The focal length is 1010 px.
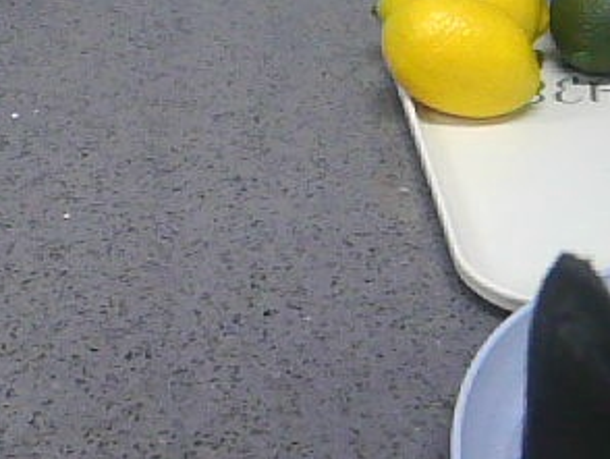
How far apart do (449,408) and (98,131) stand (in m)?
0.245

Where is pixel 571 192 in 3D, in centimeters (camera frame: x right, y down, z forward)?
(12.1, -1.8, 47.7)

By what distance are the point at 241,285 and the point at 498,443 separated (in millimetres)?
127

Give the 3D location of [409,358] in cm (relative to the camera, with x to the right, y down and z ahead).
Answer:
(3.8, 4.7, 38.2)

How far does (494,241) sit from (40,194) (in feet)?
0.672

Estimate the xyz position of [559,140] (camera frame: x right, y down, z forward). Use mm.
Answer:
(125, -45, 516)

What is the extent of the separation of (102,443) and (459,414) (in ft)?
0.385

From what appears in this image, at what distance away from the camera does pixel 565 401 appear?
0.105 metres

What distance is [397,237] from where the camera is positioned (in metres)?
0.445

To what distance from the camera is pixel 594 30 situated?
54.7cm

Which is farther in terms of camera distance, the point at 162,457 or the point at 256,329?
the point at 256,329

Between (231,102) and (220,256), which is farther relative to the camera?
(231,102)

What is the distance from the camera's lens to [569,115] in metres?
0.538

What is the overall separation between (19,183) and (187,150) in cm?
8.4

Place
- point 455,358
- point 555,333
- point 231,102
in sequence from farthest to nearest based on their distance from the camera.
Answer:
1. point 231,102
2. point 455,358
3. point 555,333

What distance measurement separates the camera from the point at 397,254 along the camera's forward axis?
0.435m

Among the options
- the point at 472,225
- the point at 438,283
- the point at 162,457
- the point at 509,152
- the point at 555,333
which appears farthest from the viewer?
the point at 509,152

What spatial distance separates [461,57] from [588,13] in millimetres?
95

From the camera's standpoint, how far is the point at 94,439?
342 millimetres

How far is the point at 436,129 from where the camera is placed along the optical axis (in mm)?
521

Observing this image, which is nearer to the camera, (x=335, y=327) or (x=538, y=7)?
(x=335, y=327)

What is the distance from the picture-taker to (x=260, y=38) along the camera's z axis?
61.8 cm

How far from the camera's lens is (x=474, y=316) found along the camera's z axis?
0.402 metres
